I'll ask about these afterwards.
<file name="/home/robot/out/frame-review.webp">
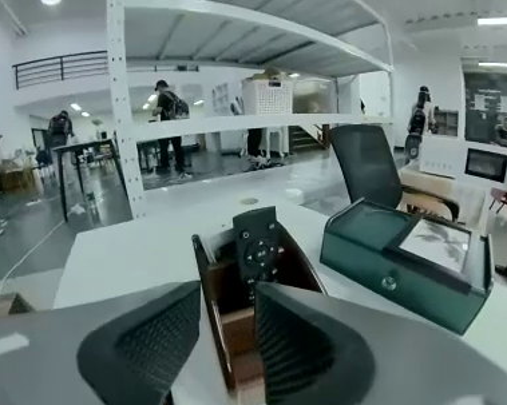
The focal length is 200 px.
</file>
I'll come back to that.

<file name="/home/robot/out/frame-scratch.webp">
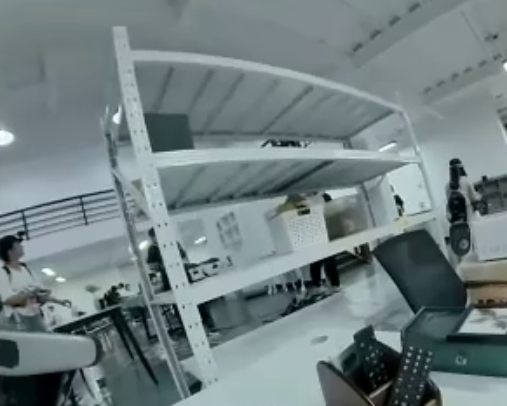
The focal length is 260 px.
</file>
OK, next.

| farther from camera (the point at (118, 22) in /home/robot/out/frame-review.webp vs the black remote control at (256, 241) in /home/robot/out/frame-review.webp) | the point at (118, 22) in /home/robot/out/frame-review.webp |
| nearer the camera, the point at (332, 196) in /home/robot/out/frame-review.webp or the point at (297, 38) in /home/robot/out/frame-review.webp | the point at (297, 38) in /home/robot/out/frame-review.webp |
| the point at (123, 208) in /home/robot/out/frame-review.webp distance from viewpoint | 73 in |
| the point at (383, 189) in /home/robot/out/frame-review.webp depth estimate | 36 in |
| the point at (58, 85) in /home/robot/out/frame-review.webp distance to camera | 138 in |
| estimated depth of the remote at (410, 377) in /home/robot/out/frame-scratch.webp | 10 in |
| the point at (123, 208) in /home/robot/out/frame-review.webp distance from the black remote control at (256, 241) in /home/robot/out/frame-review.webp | 84 in |
